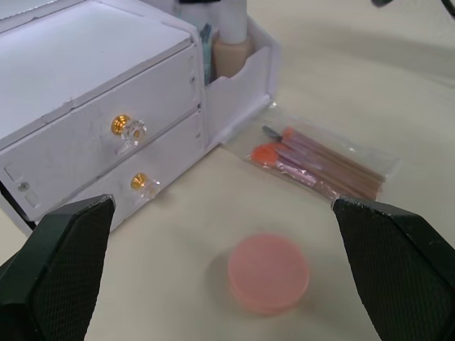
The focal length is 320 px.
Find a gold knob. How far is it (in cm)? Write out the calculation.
Pixel: (121, 120)
Edges: (113, 132), (124, 114)
Apparent size = √((124 − 113)² + (132 − 114)²) = 21 px
Physical size ≈ 1.3 cm
Depth = focal length × physical size ÷ apparent size = 320 × 1.3 ÷ 21 = 19.8 cm
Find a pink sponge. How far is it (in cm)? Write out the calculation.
Pixel: (268, 264)
Edges: (268, 234), (268, 315)
Apparent size = 315 − 234 = 81 px
Physical size ≈ 5.6 cm
Depth = focal length × physical size ÷ apparent size = 320 × 5.6 ÷ 81 = 22.1 cm
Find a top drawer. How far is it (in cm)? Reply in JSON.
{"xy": [46, 165], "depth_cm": 17.8}
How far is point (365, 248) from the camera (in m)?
0.083
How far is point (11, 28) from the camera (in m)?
0.261
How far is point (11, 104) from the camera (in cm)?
18.6
